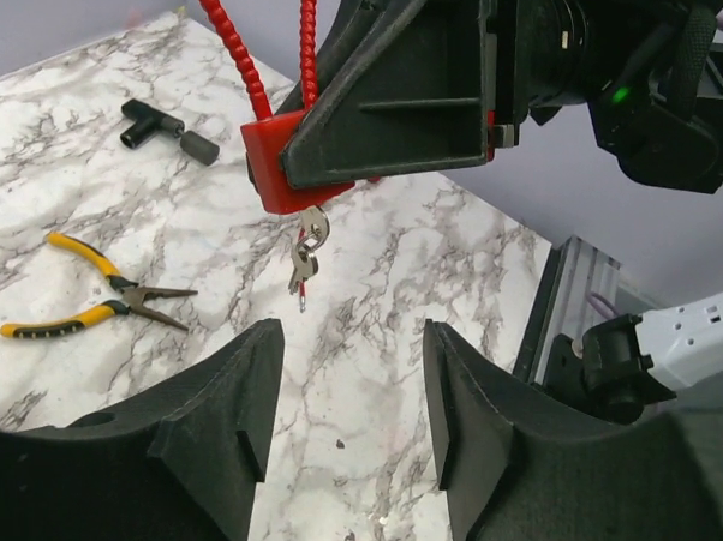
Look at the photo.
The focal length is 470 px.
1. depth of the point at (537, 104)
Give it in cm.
Around 22.8 centimeters.
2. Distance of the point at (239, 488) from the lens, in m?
Around 0.101 meters.
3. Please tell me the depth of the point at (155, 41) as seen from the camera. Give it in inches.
Around 27.8 inches.
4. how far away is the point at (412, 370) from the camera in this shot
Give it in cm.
Around 51.9 centimeters.
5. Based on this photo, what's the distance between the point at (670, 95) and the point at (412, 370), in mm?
Around 368 millimeters.
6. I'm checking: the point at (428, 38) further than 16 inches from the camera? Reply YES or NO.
NO.
